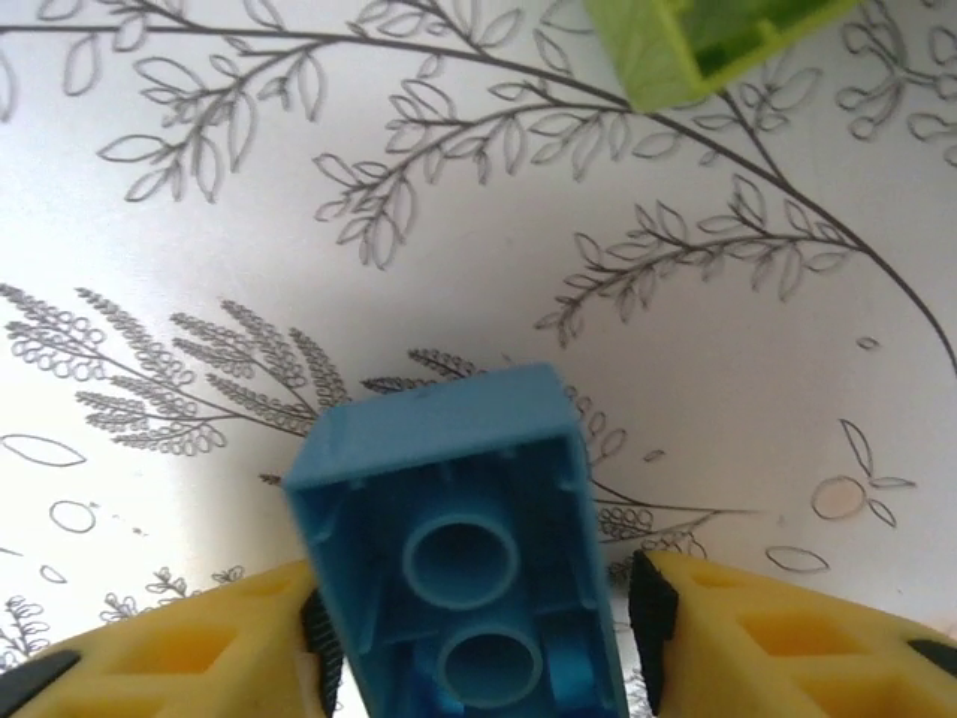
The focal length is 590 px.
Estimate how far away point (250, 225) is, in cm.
7.4
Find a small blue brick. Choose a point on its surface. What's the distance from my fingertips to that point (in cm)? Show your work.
Where the fingertips would meet: at (490, 581), depth ≈ 9.3 cm
Small blue brick: at (440, 500), depth ≈ 6.7 cm
Forward = object depth - fingertip depth = 6.7 - 9.3 = -2.6 cm
Right of the fingertips ≈ -0.6 cm
Down from the fingertips ≈ -1.9 cm
Straight-line distance = √(forward² + right² + down²) = √((-2.6)² + (-0.6)² + (-1.9)²) = 3.3 cm
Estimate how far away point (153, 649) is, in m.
0.066
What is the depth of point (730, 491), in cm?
9.0
